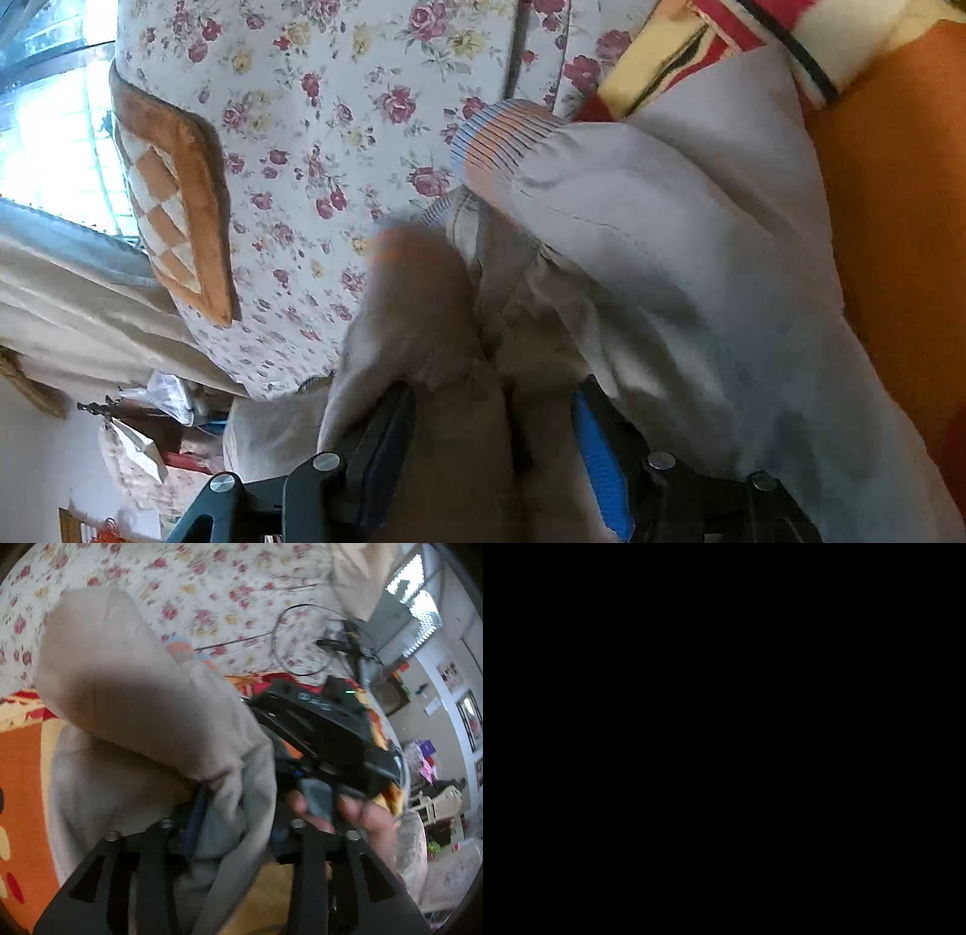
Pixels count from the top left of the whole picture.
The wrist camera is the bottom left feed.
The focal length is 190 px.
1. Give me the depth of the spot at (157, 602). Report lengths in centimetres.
Roughly 21.8 centimetres.
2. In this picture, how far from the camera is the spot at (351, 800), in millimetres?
Its depth is about 115 millimetres.
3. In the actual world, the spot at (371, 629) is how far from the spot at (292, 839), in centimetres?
Just about 93.6 centimetres.
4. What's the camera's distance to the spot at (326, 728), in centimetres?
Depth: 11.1 centimetres.
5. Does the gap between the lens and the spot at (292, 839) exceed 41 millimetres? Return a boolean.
True
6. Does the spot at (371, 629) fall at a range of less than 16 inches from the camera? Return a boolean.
False
